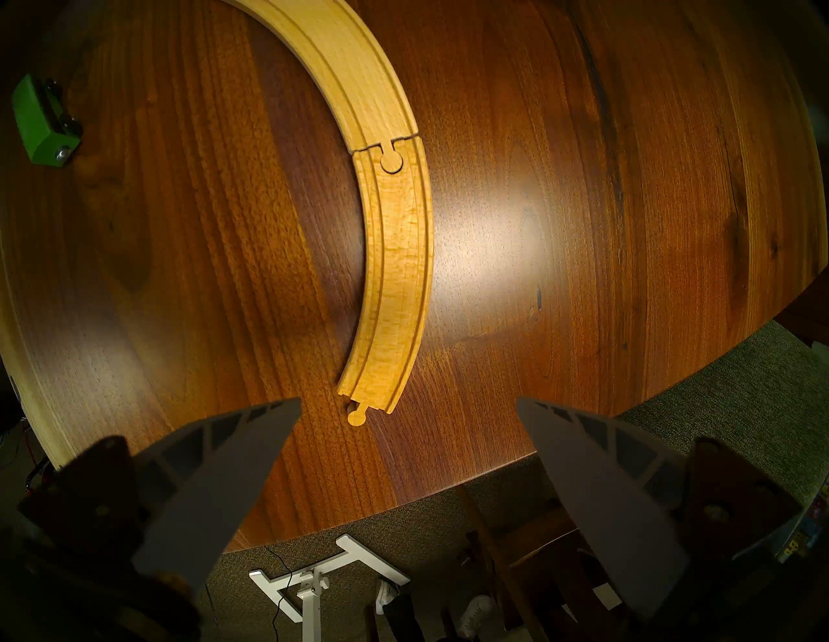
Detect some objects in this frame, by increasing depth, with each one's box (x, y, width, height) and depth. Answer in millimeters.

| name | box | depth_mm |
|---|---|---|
| wooden train track | [225, 0, 208, 426] | 158 |
| brown wooden chair | [456, 486, 172, 156] | 832 |
| white metal stand base | [249, 534, 161, 108] | 1101 |

